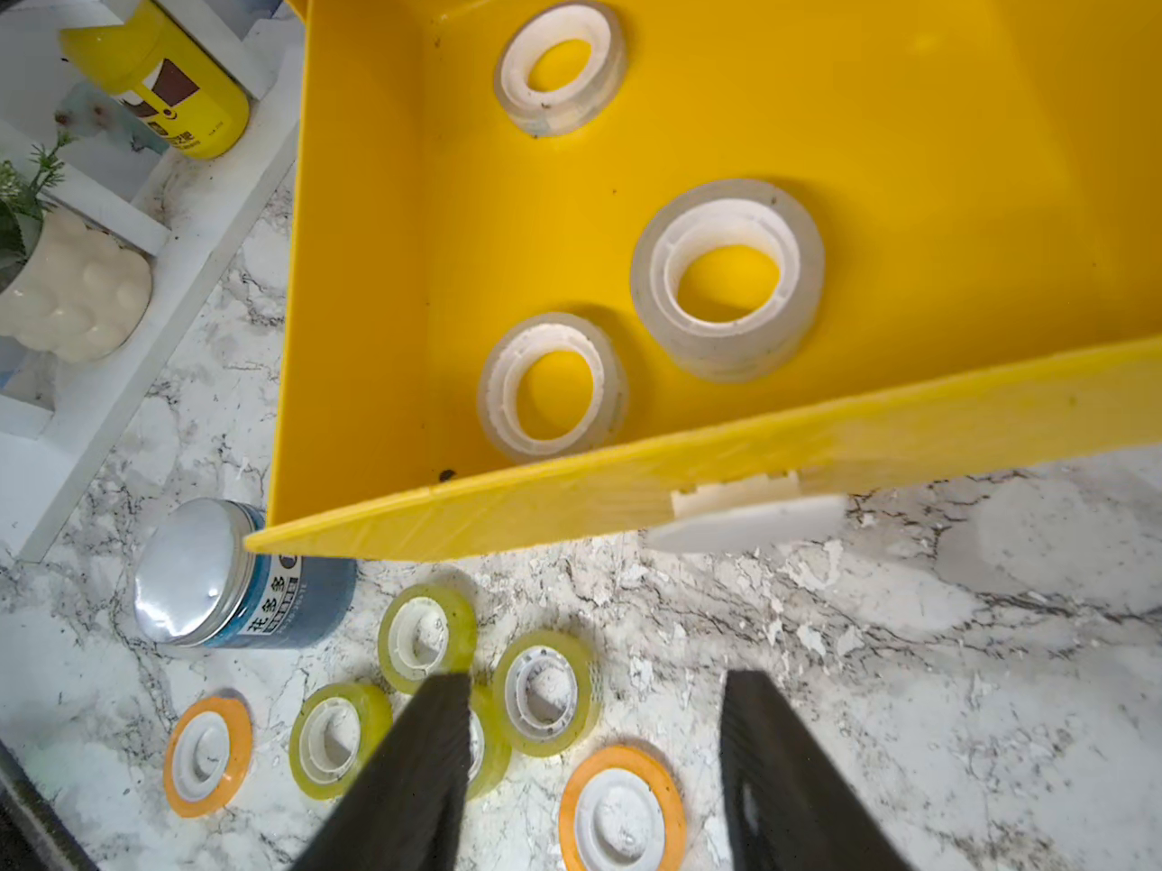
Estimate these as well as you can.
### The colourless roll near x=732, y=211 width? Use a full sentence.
From the image, the width of the colourless roll near x=732, y=211 is estimated at 4.6 centimeters.

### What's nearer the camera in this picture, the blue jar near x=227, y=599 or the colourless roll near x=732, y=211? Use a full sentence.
Of the colourless roll near x=732, y=211 and the blue jar near x=227, y=599, the one nearer the lens is the colourless roll.

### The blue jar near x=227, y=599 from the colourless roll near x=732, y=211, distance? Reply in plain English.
Straight-line distance, the blue jar near x=227, y=599 to the colourless roll near x=732, y=211: 26.6 centimeters.

